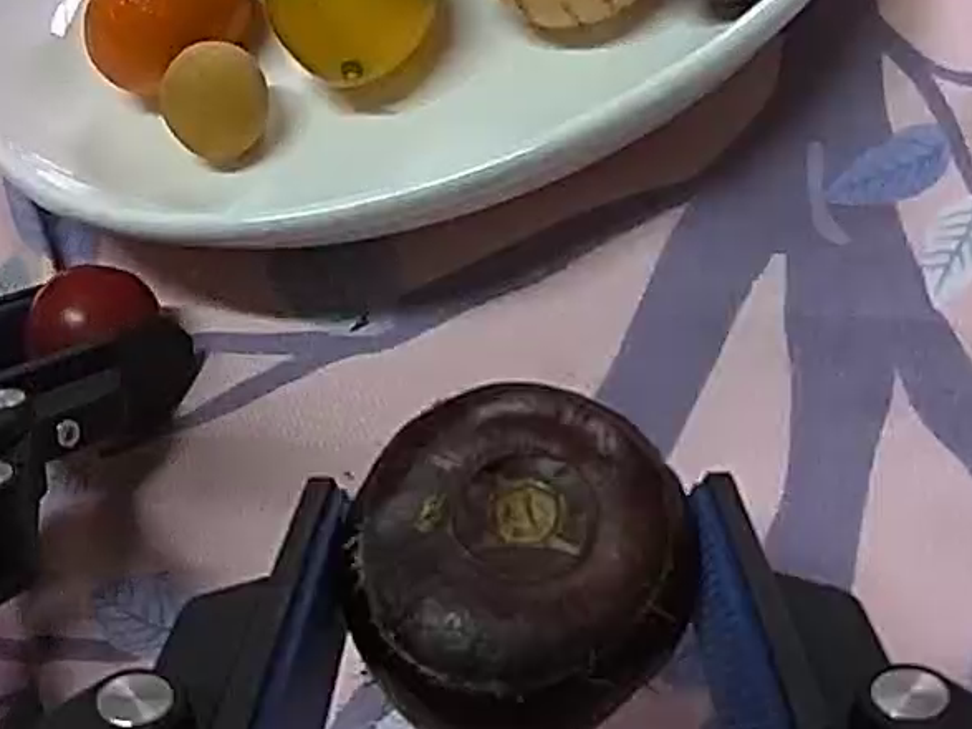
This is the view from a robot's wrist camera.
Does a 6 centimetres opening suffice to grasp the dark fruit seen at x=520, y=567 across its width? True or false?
True.
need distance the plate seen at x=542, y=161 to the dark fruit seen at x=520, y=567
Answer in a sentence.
The estimated distance from the dark fruit seen at x=520, y=567 to the plate seen at x=542, y=161 is 8.4 centimetres.
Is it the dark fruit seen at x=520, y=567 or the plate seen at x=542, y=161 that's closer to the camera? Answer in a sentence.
Of the dark fruit seen at x=520, y=567 and the plate seen at x=542, y=161, the camera is closer to the dark fruit.
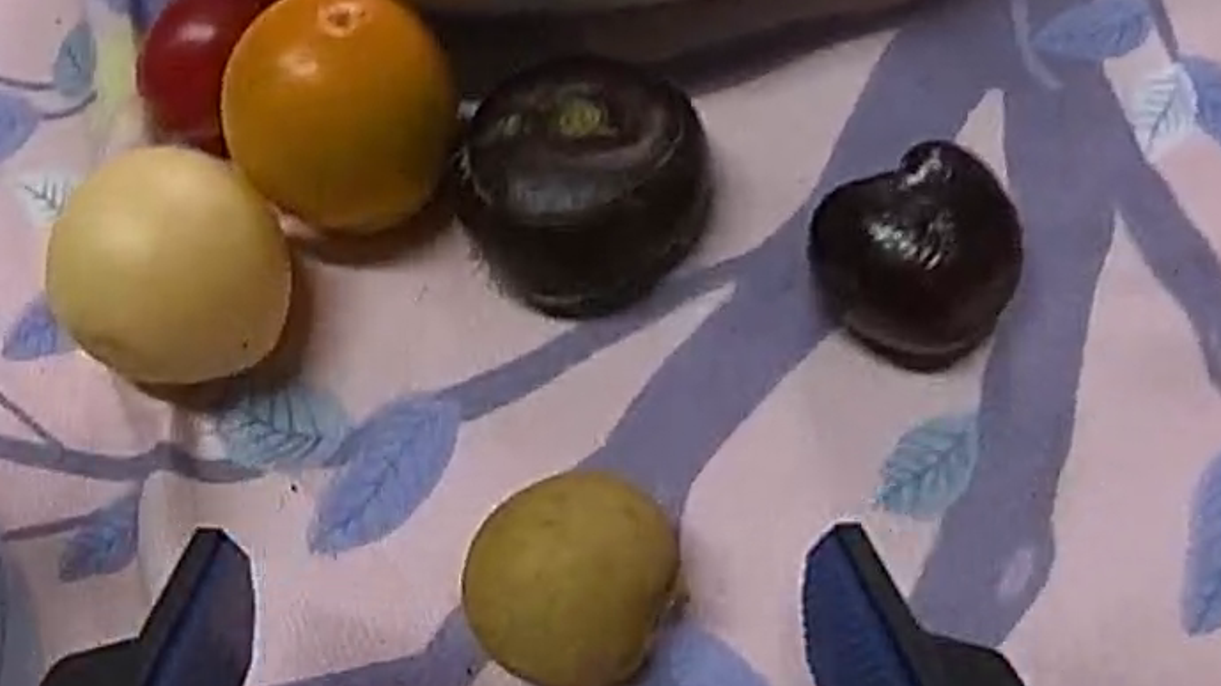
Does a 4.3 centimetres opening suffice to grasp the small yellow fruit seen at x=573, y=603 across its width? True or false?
True.
